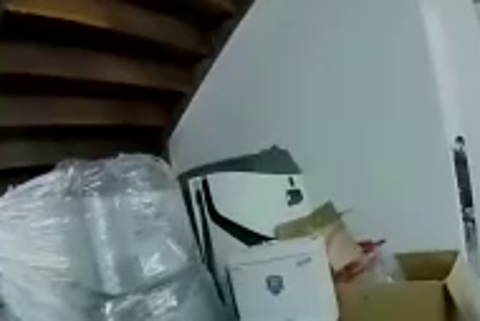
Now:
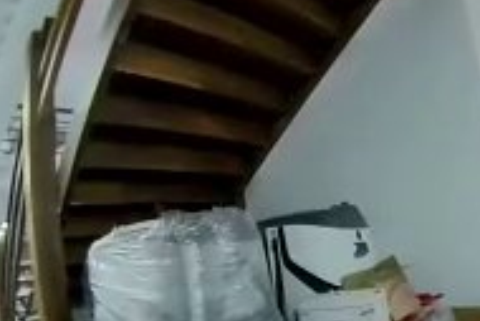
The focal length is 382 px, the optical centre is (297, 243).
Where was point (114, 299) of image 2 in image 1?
[17, 270]
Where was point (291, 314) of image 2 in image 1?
[222, 271]
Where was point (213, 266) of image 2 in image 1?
[122, 221]
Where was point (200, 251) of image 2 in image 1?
[105, 204]
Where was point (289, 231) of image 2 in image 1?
[213, 180]
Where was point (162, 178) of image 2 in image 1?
[72, 133]
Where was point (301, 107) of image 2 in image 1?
[223, 48]
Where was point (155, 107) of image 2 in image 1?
[56, 52]
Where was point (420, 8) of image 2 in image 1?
out of view
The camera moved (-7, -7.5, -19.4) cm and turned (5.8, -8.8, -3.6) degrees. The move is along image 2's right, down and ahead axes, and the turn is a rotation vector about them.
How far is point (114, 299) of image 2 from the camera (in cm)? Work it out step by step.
In image 1: (17, 270)
Lens distortion: too large to triangulate
Depth ≈ 164.6 cm
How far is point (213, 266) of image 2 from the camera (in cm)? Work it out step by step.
In image 1: (122, 221)
Lens distortion: too large to triangulate
Depth ≈ 166.1 cm
